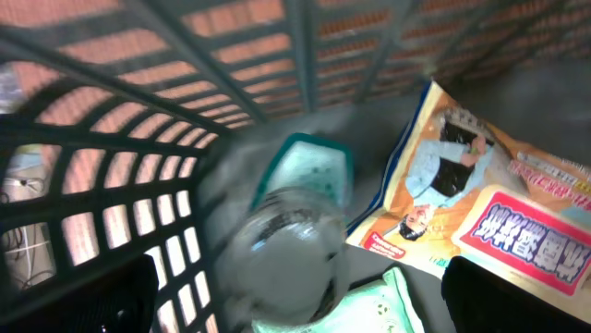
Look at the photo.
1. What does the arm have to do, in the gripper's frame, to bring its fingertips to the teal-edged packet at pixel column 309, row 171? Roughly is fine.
Right 0 inches, up 1 inch and forward 1 inch
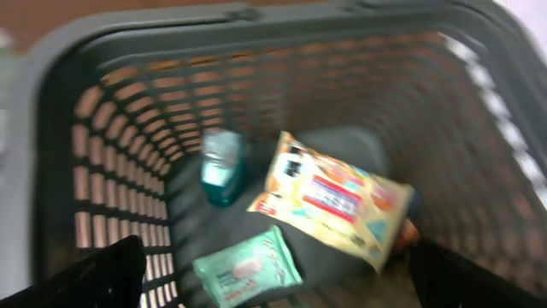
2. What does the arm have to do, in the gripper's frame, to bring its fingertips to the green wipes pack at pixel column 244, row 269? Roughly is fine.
Left 2 inches, down 9 inches and forward 8 inches
